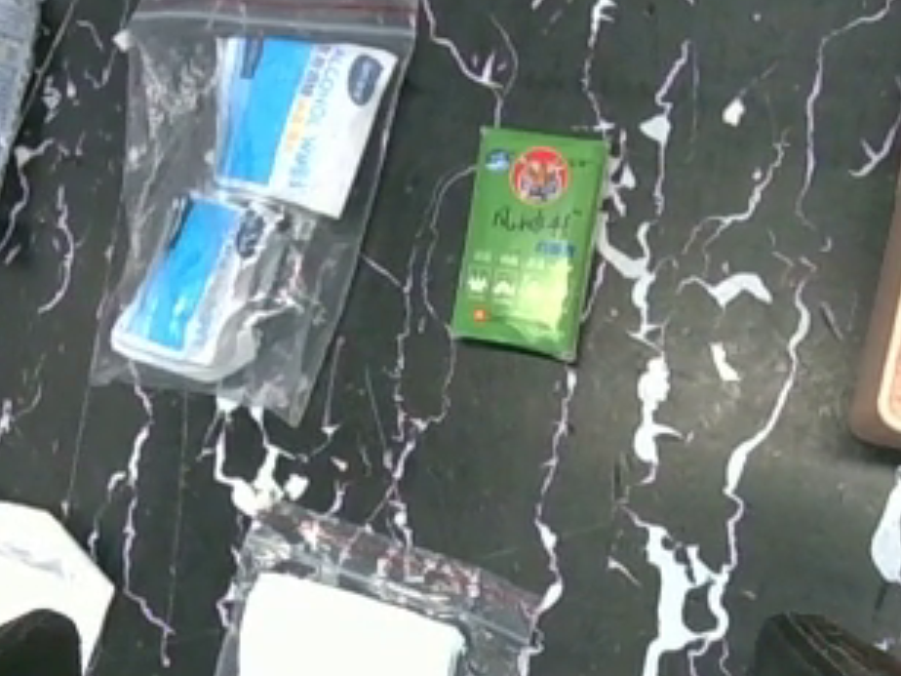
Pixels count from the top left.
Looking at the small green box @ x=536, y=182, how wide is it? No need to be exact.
Somewhere near 3 cm.

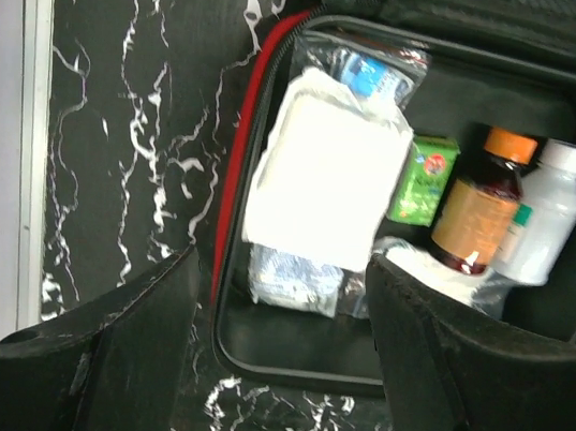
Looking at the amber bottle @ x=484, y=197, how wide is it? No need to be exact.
Somewhere near 4 cm.

